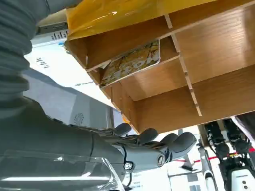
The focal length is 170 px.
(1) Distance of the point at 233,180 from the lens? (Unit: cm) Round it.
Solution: The distance from the camera to the point at 233,180 is 147cm.
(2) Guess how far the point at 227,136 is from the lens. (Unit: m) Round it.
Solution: The point at 227,136 sits 1.74m from the camera.
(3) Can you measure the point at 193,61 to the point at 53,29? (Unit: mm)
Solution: Taking depth into account, the point at 193,61 and the point at 53,29 are 181mm apart.
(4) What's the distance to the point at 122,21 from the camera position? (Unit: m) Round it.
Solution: Seen from the camera, the point at 122,21 lies at a depth of 0.15m.
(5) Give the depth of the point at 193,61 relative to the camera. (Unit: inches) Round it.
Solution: The estimated depth of the point at 193,61 from the camera is 9in.
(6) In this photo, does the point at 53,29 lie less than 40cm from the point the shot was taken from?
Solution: Yep.
